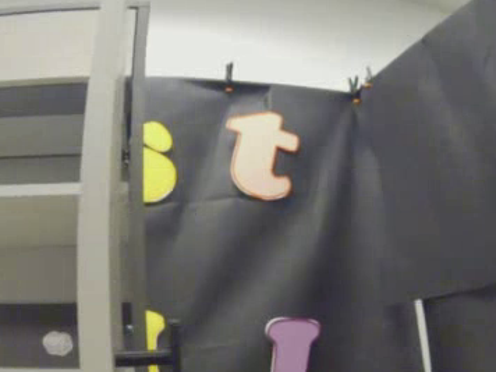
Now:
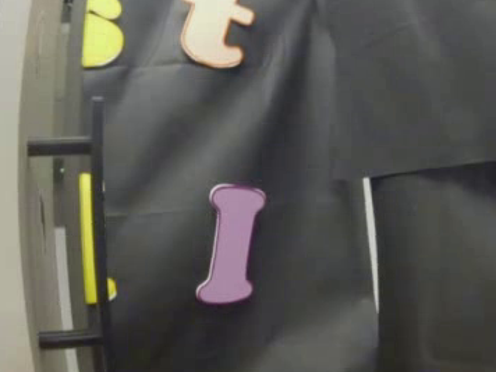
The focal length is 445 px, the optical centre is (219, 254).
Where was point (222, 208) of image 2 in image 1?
[278, 340]
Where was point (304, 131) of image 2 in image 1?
[355, 253]
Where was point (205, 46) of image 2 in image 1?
[254, 178]
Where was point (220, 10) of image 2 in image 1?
[266, 137]
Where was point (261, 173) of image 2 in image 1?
[315, 304]
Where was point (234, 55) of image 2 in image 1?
[283, 185]
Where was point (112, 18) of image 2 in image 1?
[164, 151]
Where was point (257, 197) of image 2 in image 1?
[311, 327]
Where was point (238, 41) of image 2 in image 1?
[286, 169]
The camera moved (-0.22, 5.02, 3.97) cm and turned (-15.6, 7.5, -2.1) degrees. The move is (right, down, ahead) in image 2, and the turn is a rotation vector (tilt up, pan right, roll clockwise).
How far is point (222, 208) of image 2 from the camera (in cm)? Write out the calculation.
In image 1: (278, 340)
Lens distortion: too large to triangulate
Depth ≈ 95.8 cm
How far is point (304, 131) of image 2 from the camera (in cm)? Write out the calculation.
In image 1: (355, 253)
Lens distortion: too large to triangulate
Depth ≈ 100.0 cm
